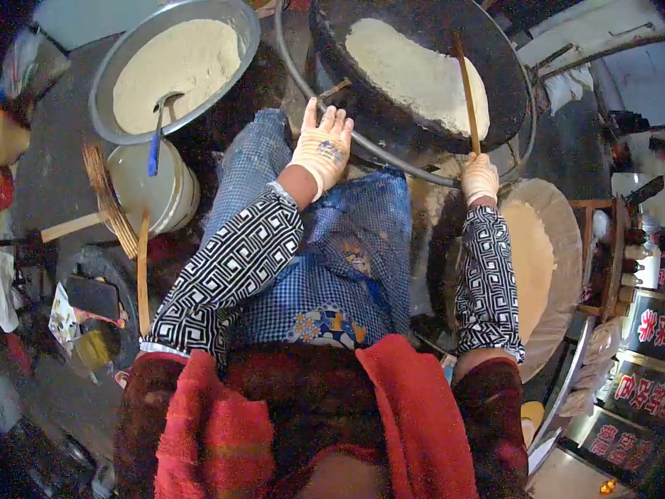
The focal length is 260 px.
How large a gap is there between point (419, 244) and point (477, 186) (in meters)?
0.650

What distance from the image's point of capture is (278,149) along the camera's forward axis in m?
0.440

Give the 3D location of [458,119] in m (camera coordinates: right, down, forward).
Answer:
(0.264, -0.277, 0.444)

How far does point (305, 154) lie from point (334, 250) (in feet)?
0.608

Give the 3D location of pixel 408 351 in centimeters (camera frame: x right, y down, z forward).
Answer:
(8.1, 11.0, 24.9)

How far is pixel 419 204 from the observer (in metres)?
1.033

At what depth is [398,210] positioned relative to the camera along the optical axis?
0.530 metres

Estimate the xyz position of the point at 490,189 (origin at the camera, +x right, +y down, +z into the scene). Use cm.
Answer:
(28.1, -10.7, 38.4)

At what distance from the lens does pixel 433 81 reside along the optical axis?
433mm

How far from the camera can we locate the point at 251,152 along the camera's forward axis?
41.3cm

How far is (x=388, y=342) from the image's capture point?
25.4 cm

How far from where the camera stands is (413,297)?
100.8cm

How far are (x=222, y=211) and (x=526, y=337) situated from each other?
1.196m

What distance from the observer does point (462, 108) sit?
0.444 metres

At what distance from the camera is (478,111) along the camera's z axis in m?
0.423
